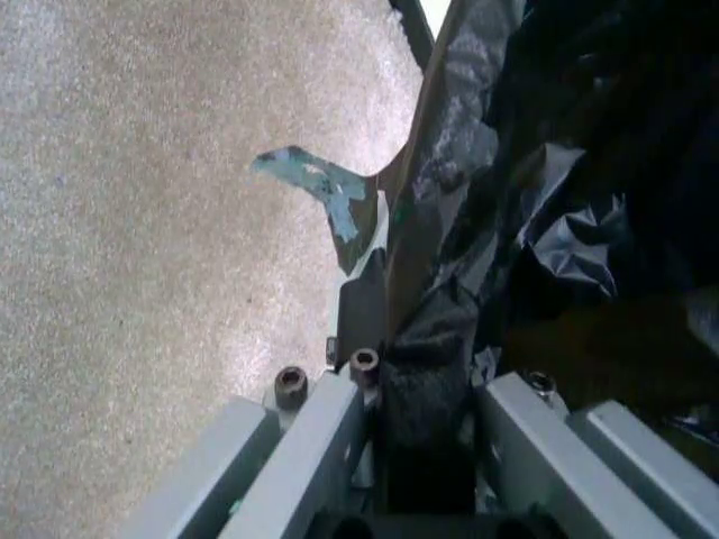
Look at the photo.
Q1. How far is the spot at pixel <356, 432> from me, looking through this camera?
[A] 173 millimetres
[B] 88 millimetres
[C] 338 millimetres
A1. B

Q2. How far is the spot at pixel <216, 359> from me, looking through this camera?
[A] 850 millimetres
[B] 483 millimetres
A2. B

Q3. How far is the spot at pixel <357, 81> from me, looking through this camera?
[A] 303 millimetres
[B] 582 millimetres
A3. B

